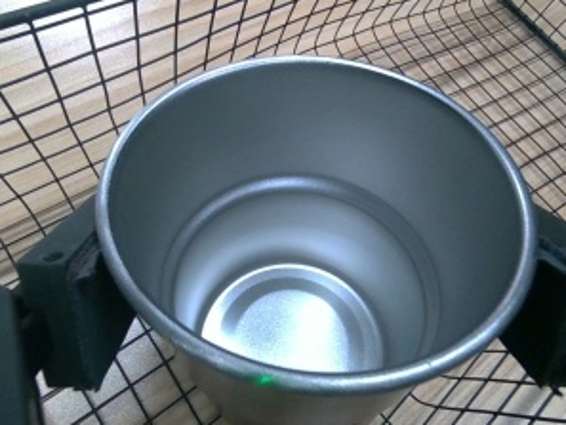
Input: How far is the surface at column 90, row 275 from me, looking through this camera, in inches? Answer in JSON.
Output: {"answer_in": 2.8}
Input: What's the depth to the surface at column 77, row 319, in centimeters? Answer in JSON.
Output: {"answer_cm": 6.9}
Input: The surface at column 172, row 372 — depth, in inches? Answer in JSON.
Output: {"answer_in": 5.5}
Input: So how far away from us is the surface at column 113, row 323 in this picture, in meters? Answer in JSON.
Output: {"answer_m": 0.080}
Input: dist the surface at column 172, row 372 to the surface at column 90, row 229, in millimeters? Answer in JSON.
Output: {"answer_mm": 81}
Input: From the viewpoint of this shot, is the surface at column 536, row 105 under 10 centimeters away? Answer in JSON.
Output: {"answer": false}
